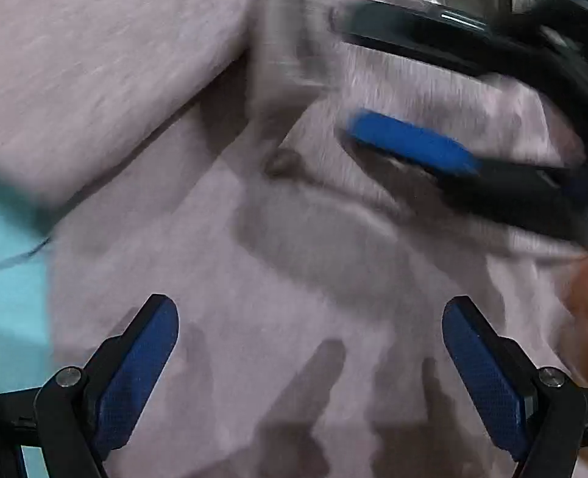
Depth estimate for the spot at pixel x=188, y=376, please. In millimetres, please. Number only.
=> 127
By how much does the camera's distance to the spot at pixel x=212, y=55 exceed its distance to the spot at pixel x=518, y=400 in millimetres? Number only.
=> 57
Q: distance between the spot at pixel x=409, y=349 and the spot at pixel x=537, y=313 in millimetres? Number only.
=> 104
